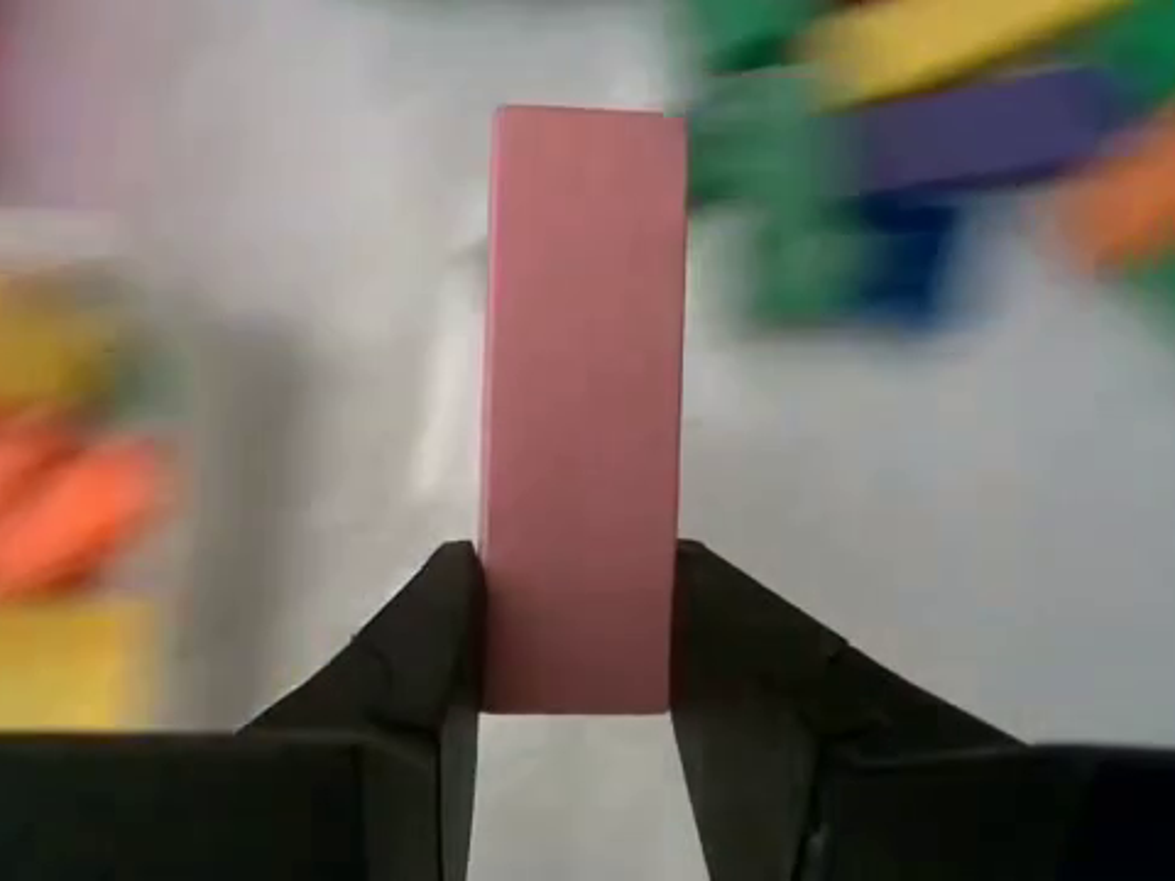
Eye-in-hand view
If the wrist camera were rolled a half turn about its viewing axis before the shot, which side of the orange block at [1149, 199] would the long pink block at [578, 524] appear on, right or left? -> right
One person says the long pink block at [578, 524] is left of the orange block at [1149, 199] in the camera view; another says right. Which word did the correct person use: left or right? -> left
